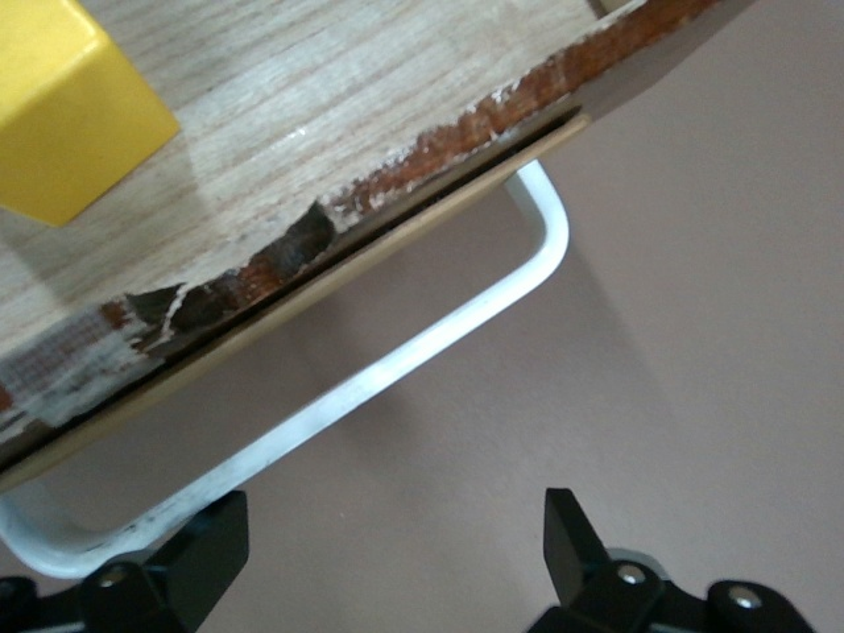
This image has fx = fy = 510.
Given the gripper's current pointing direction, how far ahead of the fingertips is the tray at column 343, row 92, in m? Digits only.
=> 0.037
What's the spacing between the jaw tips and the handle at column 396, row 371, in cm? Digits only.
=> 5.2
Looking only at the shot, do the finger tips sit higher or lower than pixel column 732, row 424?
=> lower
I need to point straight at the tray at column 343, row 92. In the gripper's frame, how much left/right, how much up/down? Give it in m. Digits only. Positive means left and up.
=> (0.020, 0.145)
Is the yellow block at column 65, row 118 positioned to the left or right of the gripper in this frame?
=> left
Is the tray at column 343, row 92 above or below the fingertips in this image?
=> above
